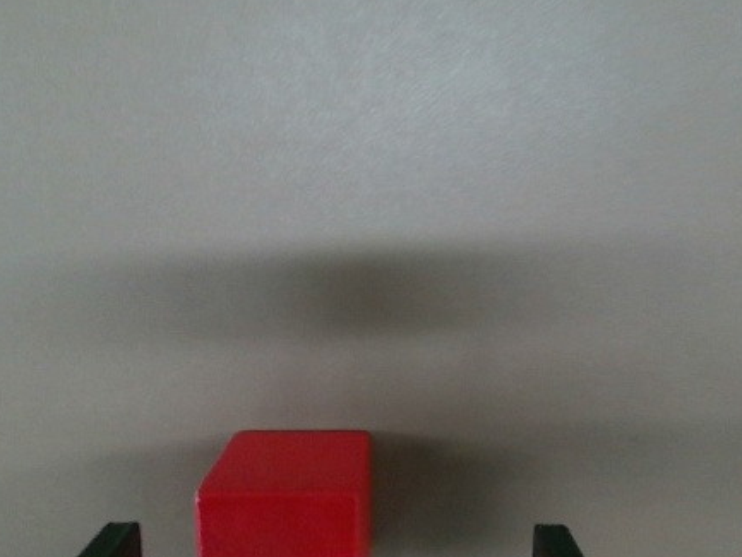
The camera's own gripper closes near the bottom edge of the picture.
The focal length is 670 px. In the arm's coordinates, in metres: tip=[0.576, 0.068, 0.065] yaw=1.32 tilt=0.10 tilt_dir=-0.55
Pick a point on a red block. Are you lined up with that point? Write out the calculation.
Red block: at (285, 496)
Going straight down, the gripper lands at: (348, 481)
Offset right in the picture ≈ -0.017 m
Offset up in the picture ≈ -0.001 m
Picture right, in the arm's axes = (cos(yaw), sin(yaw)) = (cos(1.32), sin(1.32)) = (0.248, 0.969)
Picture up, in the arm's axes = (-sin(yaw), cos(yaw)) = (-0.969, 0.248)
Move = offset right × picture right + offset up × picture up = -0.017 × (0.248, 0.969) + (-0.001) × (-0.969, 0.248) = (-0.003, -0.017) m
Goal = tip + move = (0.576, 0.068) + (-0.003, -0.017) = (0.573, 0.051) m
Distance to move = √((-0.003)² + (-0.017)²) = 0.017 m
Lined up (within 0.02 m)? 0.017 < 0.02, so yes
